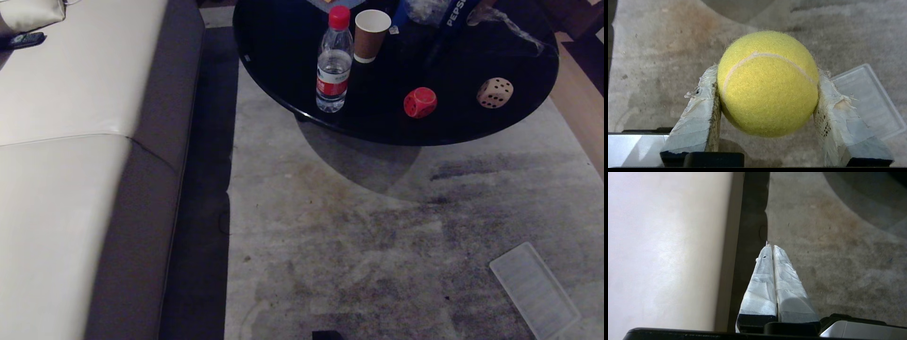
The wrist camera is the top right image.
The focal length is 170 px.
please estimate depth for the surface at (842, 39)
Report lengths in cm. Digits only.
71.2
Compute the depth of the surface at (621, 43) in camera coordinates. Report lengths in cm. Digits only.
74.2
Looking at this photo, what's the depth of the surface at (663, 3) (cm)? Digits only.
77.7
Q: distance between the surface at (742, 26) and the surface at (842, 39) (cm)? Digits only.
42.0
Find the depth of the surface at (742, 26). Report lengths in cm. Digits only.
74.0
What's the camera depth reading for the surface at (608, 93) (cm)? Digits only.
69.7
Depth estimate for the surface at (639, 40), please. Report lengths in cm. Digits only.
74.1
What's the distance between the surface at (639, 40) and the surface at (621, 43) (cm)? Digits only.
8.7
